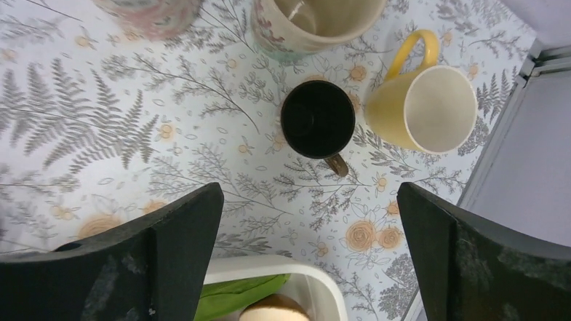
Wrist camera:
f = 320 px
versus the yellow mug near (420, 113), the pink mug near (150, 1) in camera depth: closer
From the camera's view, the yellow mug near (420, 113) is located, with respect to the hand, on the right.
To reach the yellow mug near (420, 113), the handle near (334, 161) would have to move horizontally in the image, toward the right.
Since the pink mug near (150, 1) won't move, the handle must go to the left in the image to meet it.
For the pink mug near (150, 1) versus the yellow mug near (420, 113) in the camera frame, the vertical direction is up.
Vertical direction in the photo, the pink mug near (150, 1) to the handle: down.
